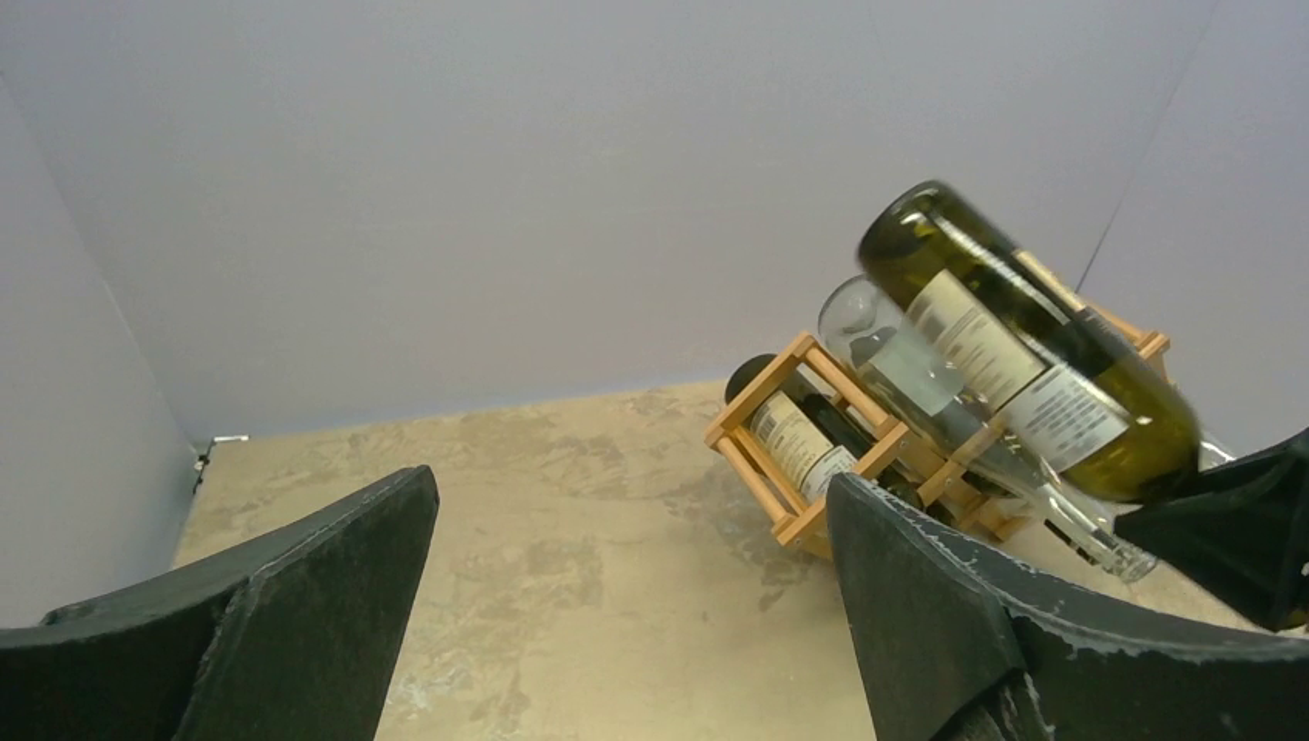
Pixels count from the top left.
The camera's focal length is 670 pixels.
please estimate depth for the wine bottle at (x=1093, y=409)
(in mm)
342 millimeters
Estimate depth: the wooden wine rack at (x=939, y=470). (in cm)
53.9 centimeters
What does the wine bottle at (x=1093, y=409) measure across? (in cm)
7.2 centimeters
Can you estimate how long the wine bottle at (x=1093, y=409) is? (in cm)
21.7 centimeters
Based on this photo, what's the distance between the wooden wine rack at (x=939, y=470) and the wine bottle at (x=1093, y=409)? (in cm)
20.6 centimeters
